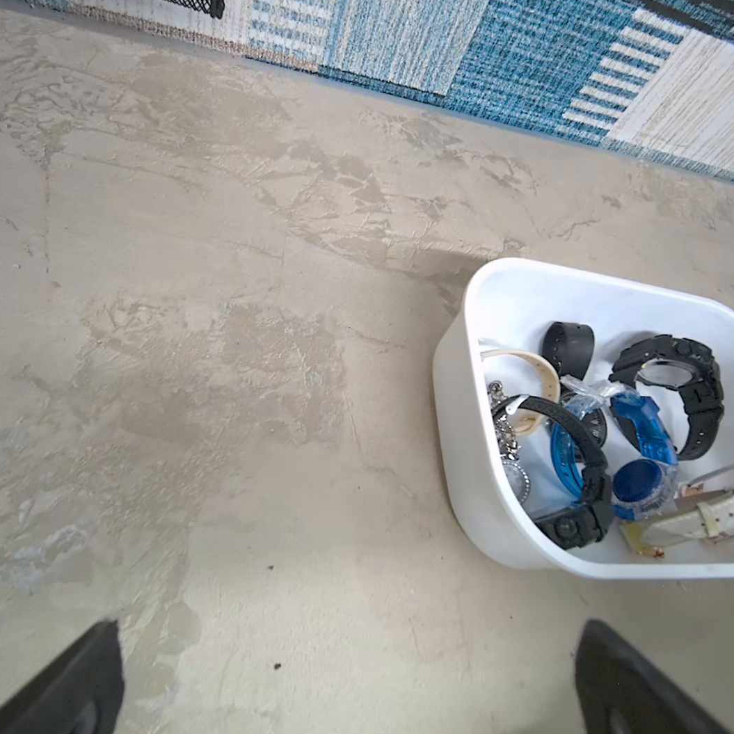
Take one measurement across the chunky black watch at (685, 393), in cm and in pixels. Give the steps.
Actual span: about 7.9 cm
Edge pixels: (641, 340), (717, 430)
Span in pixels = sqrt((717 - 641)^2 + (430 - 340)^2) = 118 px
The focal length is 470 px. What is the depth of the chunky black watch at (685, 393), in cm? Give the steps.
Distance from the camera = focal length * actual span / span in pixels = 470 * 7.9 / 118 = 31.5 cm
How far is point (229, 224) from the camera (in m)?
0.30
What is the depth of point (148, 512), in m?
0.22
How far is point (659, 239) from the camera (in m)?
0.46
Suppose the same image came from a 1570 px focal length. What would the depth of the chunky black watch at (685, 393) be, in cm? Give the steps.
Distance from the camera = focal length * actual span / span in pixels = 1570 * 7.9 / 118 = 105.1 cm
